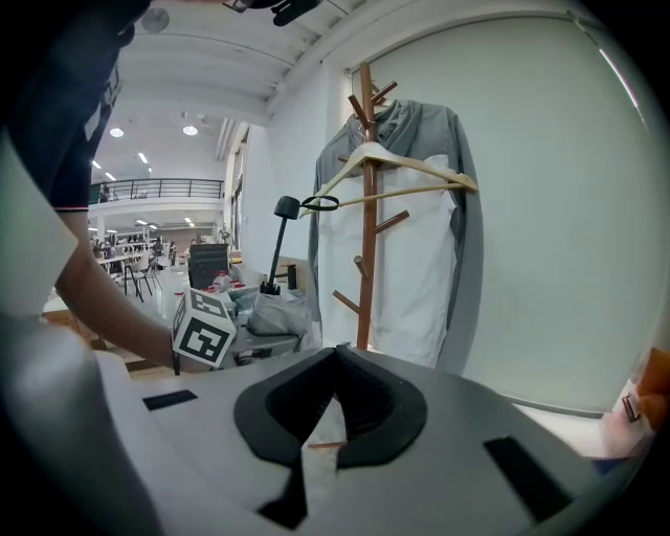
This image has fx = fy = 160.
Looking through the camera, the spot at pixel x=282, y=174 is about 1.22 m away.
The distance between the lens and the spot at pixel x=382, y=171 is 0.37 m.
The depth of the spot at pixel x=217, y=154 is 3.97 m.
The distance between the camera and the spot at pixel x=302, y=170 comes out to 0.99 m.
Along the camera's viewing axis, the spot at pixel x=220, y=158 is 4.14 m out.
The camera sees the spot at pixel x=364, y=270 at a depth of 0.36 m.
